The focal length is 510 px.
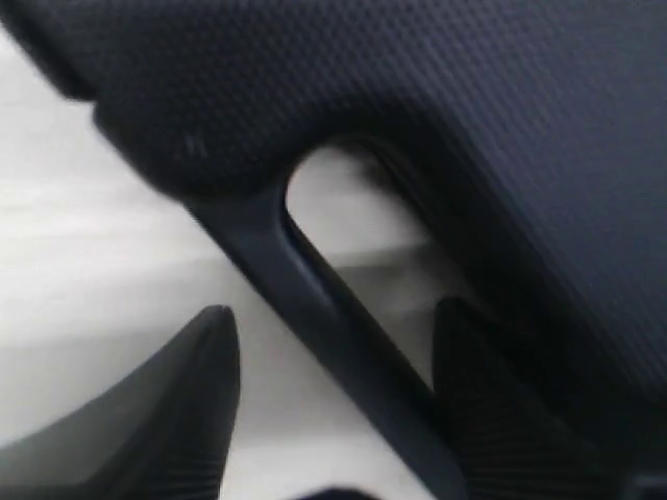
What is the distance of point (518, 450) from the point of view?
0.073 metres

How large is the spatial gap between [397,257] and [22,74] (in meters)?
0.104

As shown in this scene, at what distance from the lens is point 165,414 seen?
74 mm

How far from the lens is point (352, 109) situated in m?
0.082

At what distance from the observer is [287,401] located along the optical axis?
0.145 metres

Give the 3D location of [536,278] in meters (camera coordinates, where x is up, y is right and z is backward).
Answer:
(-0.009, 0.035, -0.088)

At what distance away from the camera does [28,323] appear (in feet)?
0.441

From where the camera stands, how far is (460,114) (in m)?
0.082

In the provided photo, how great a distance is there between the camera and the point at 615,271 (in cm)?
8.7

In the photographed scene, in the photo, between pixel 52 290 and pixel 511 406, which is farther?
pixel 52 290

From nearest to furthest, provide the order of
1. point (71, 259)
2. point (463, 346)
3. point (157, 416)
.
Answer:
point (157, 416)
point (463, 346)
point (71, 259)

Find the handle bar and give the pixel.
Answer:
(344,334)

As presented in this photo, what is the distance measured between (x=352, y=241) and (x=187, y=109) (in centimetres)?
7.0

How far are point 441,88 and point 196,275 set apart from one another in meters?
0.084

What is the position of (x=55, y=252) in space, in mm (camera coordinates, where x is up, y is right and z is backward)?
(-7, -70, -132)

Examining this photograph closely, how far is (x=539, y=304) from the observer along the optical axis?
0.091m

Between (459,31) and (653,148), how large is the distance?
0.038 m

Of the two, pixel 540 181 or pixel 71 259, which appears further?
pixel 71 259
